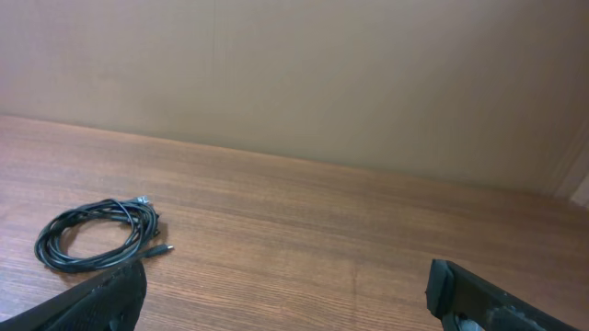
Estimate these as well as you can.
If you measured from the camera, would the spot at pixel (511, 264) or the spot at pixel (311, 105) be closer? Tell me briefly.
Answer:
It's the spot at pixel (511, 264).
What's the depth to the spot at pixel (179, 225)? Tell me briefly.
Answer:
About 395 mm.
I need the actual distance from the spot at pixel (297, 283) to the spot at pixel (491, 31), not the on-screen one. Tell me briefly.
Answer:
Straight line: 529 mm.
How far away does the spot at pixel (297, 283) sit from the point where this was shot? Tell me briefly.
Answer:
That's 331 mm.
